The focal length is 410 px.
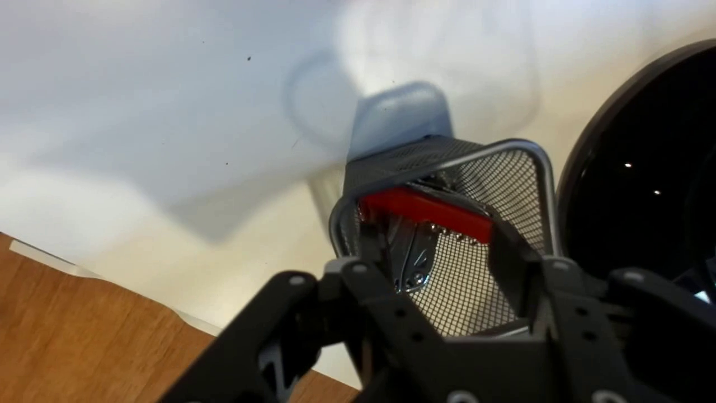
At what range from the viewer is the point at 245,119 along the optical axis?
26.0cm

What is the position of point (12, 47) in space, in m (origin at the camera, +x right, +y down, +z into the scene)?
(-0.196, -0.088, 0.231)

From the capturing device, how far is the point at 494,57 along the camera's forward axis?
10.56 inches

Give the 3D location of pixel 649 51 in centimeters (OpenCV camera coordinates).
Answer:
(19.7, -10.3, 28.1)

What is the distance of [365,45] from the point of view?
0.835ft

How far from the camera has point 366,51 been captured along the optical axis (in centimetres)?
25.6

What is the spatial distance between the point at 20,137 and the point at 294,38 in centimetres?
17.6

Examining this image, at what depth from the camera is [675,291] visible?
0.111 m

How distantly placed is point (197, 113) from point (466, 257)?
213mm

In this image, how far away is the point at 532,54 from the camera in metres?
0.271

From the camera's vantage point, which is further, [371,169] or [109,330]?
[109,330]

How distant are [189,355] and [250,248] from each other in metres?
1.120

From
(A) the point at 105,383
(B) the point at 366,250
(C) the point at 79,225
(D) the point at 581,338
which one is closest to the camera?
(D) the point at 581,338

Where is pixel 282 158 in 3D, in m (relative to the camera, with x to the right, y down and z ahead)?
(-0.052, -0.030, 0.272)

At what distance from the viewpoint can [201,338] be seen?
4.007 ft

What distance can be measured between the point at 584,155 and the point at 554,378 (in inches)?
9.83

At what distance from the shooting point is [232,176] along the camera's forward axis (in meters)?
0.272

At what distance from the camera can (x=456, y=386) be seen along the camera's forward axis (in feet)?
0.237

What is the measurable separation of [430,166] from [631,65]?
0.598ft

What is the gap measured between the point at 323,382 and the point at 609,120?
1251mm

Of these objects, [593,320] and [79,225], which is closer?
[593,320]

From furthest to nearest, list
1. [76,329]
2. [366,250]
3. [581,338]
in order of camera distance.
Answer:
[76,329], [366,250], [581,338]

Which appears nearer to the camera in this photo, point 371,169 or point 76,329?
point 371,169
